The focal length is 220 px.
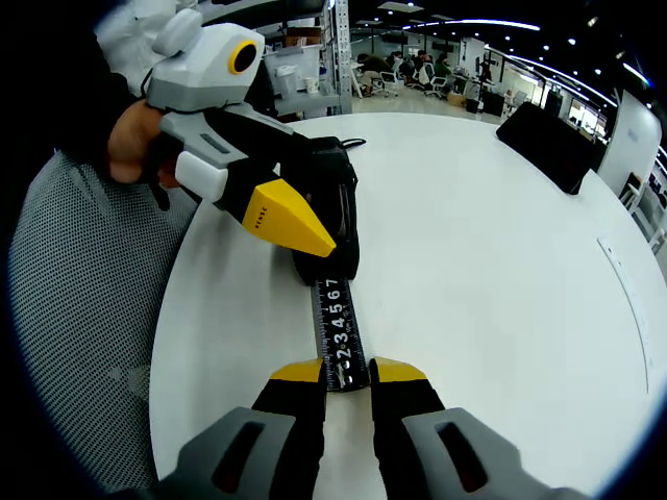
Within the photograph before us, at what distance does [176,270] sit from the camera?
0.18m

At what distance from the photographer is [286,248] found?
185 mm

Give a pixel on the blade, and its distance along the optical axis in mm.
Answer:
(336, 314), 129 mm

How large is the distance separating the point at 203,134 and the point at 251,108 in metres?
0.09

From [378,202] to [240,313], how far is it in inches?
6.39

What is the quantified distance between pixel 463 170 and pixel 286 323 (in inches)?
11.28

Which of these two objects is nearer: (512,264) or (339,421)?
(339,421)

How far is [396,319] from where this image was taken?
140 millimetres

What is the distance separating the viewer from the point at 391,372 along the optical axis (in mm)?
88

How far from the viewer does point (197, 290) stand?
16.3cm

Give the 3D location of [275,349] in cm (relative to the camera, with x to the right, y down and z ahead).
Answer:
(-4.3, 6.2, 13.1)

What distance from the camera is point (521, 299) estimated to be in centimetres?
13.6

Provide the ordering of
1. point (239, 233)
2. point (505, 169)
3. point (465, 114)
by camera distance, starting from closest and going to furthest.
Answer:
point (239, 233)
point (505, 169)
point (465, 114)

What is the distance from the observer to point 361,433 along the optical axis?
0.310 ft

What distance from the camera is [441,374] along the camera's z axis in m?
0.11

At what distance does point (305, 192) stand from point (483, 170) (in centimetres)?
28.3

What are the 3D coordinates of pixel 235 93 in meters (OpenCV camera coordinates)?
(-0.082, -0.125, 0.121)

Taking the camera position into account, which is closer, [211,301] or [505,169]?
[211,301]
